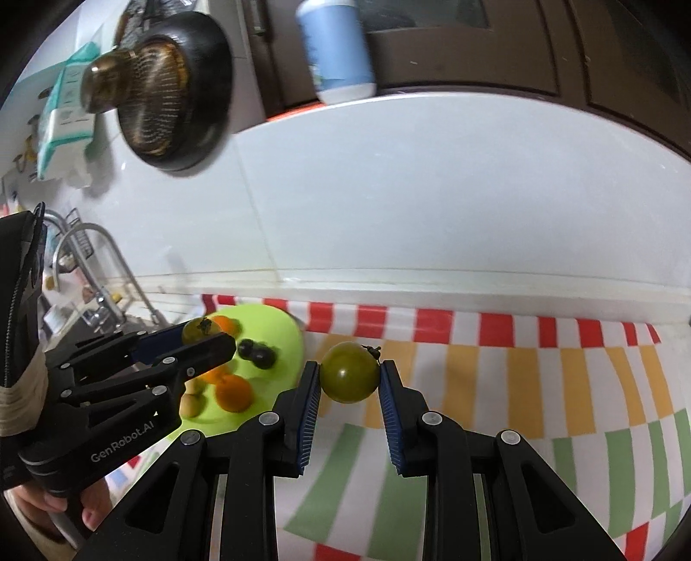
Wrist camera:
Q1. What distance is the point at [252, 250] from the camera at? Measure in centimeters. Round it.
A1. Roughly 34 centimeters.

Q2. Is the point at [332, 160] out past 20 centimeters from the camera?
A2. Yes.

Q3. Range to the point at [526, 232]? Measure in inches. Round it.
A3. Roughly 9 inches.

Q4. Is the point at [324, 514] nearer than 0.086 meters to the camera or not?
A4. No.

